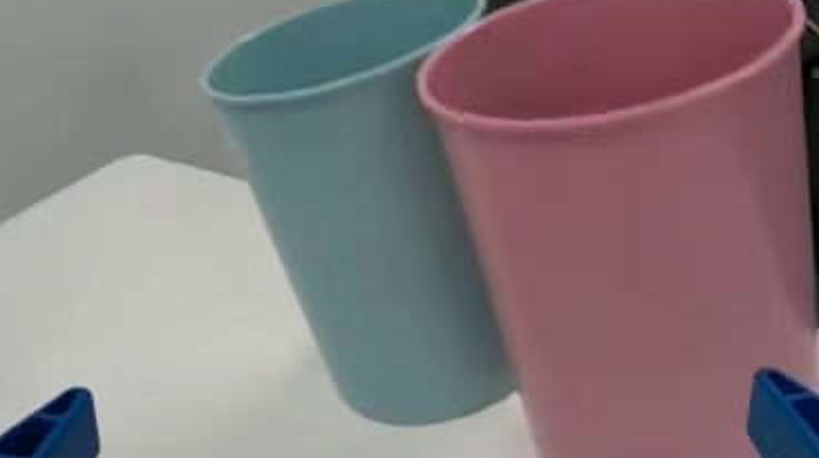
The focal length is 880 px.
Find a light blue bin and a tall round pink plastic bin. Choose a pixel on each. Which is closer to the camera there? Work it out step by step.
Light blue bin: at (361, 206), depth ~ 44.8 cm
Tall round pink plastic bin: at (638, 202), depth ~ 32.5 cm
Depths: 32.5 < 44.8
Closer to the camera: tall round pink plastic bin
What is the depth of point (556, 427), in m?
0.42
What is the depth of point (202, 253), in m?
0.79
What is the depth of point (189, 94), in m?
1.71
